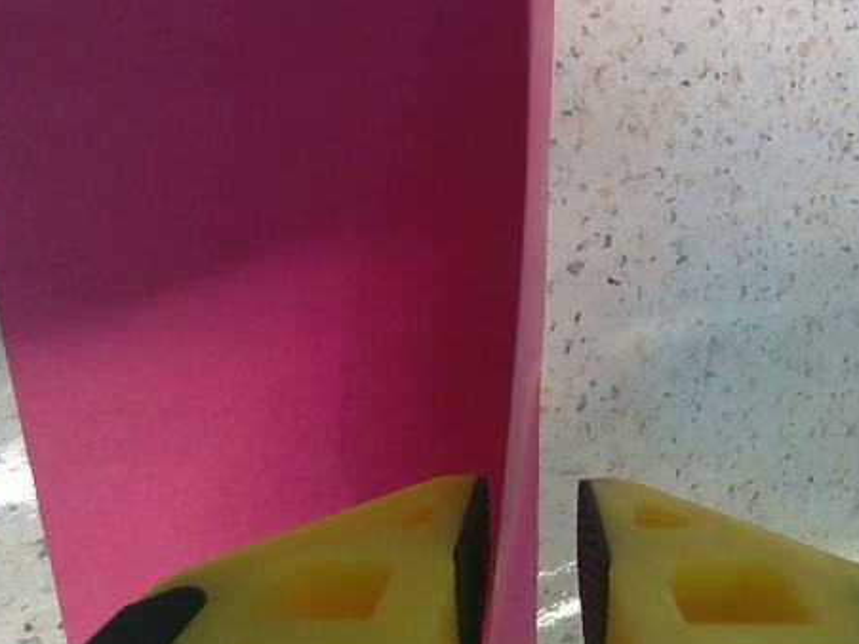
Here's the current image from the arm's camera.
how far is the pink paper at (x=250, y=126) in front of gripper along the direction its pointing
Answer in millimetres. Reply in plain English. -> The along-axis distance from the fingertips to the pink paper at (x=250, y=126) works out to 49mm.
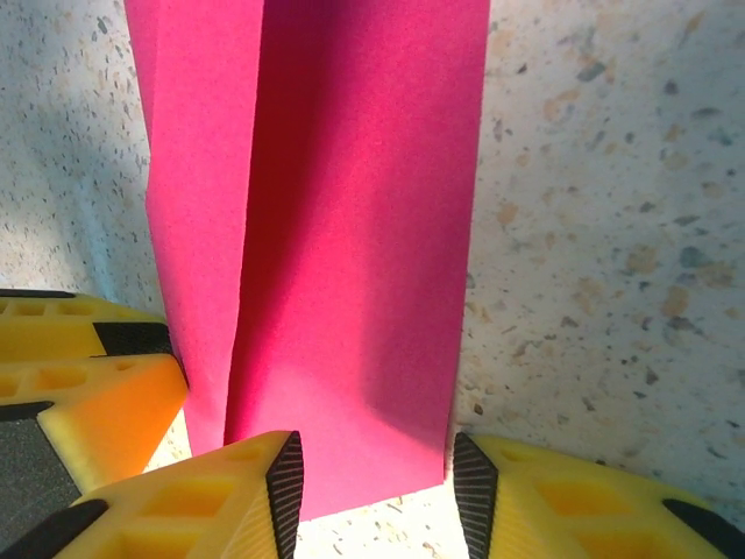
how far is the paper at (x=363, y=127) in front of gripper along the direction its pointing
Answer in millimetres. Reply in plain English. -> The along-axis distance from the fingertips to the paper at (x=363, y=127) works out to 19mm.
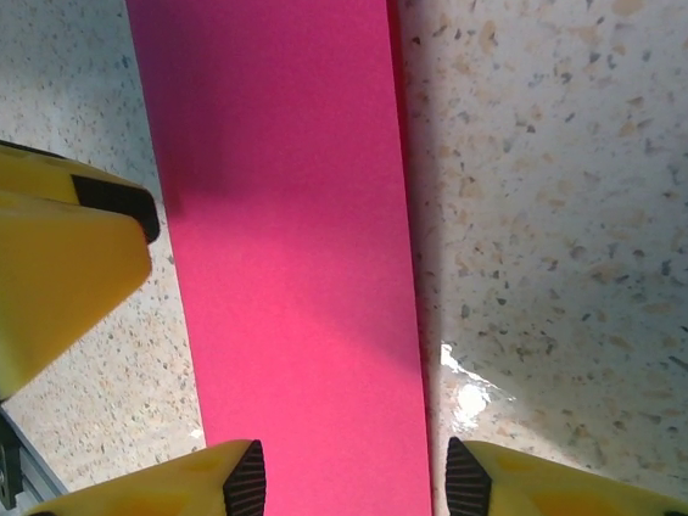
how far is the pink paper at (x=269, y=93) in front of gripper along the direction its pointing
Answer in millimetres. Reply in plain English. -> The along-axis distance from the fingertips to the pink paper works out to 66mm.
